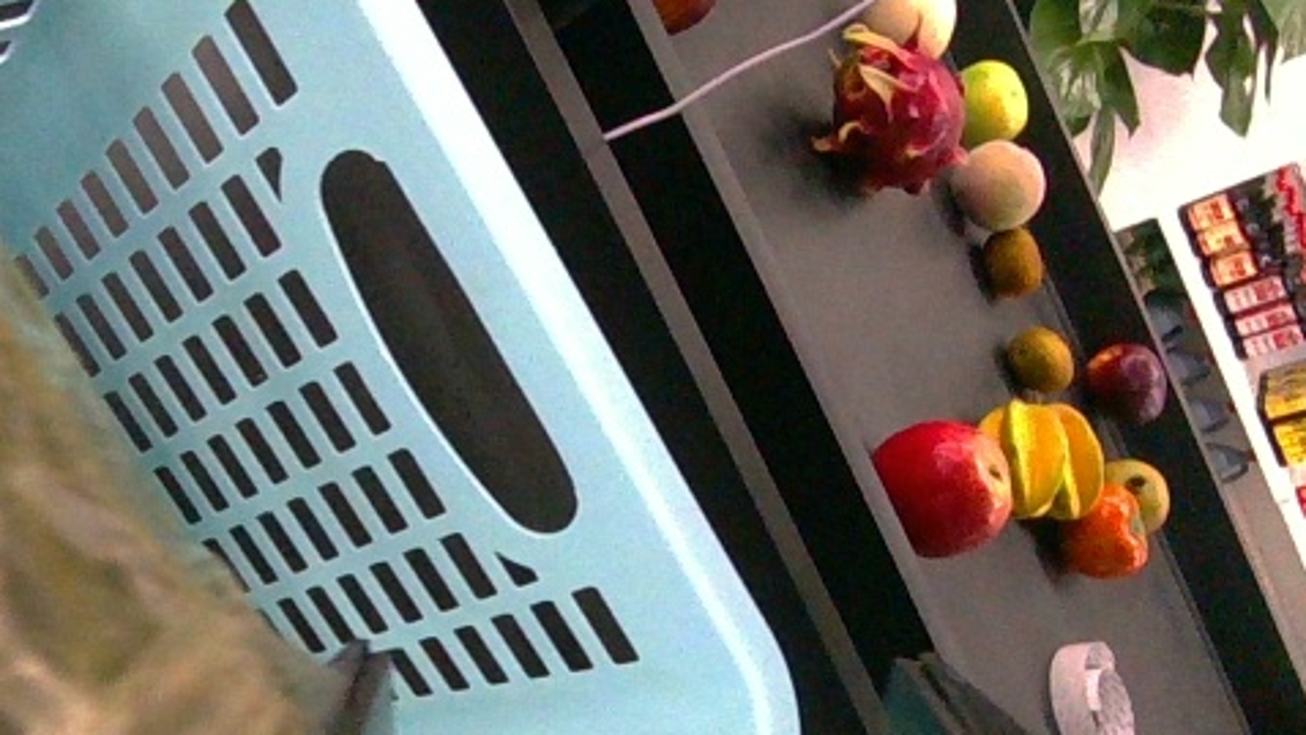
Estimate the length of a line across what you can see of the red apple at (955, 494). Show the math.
Physical size ≈ 9.2 cm
Endpoints: (920, 424), (980, 544)
Size in the image = √((980 - 920)² + (544 - 424)²) = 134 px
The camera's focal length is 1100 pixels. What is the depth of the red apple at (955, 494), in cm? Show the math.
Depth = focal length × physical size / size in the image = 1100 × 9.2 / 134 = 75.5 cm
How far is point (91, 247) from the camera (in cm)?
31.3
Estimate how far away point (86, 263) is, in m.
0.318
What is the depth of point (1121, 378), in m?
1.129
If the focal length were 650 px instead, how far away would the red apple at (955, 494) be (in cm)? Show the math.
Depth = focal length × physical size / size in the image = 650 × 9.2 / 134 = 44.6 cm
